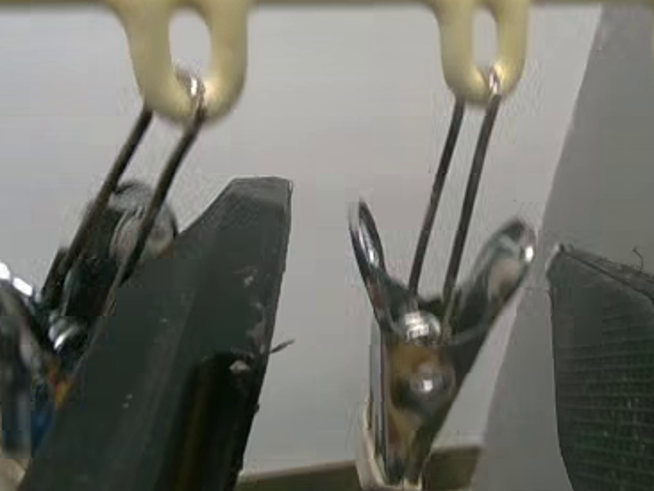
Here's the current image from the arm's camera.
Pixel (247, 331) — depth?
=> 69 mm.
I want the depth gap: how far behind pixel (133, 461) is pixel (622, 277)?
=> 29 mm.
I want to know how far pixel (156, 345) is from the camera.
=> 68 mm.
